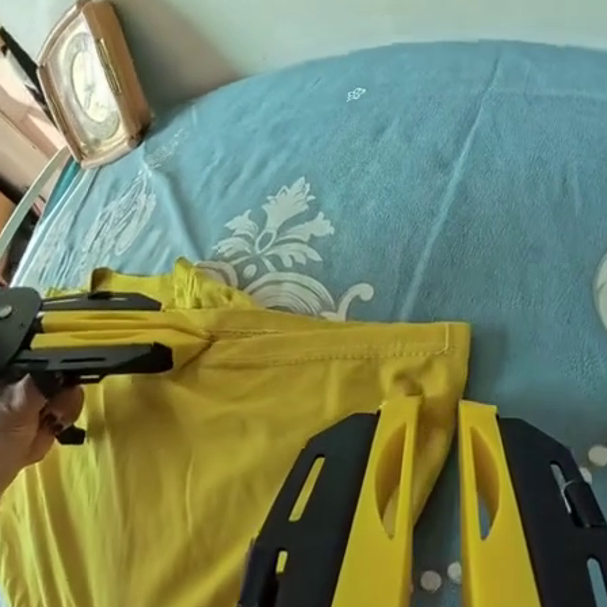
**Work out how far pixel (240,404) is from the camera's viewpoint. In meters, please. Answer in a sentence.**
From where the picture was taken, pixel (240,404) is about 0.297 meters away.

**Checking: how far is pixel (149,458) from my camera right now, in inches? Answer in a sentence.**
Looking through the camera, pixel (149,458) is about 13.2 inches away.

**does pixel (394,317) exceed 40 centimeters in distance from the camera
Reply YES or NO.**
NO.

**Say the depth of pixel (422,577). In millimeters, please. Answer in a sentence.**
The depth of pixel (422,577) is 166 millimeters.

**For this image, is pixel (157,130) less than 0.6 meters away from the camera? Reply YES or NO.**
NO.

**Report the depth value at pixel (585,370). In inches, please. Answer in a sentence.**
The estimated depth of pixel (585,370) from the camera is 7.0 inches.

